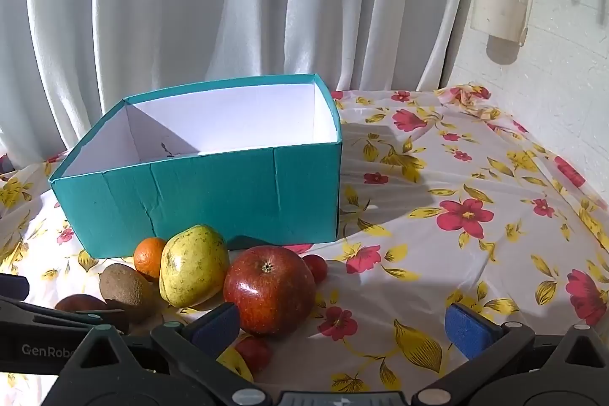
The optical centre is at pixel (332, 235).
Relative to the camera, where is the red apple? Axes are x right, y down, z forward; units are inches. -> (-1.9, 1.6, 8.2)
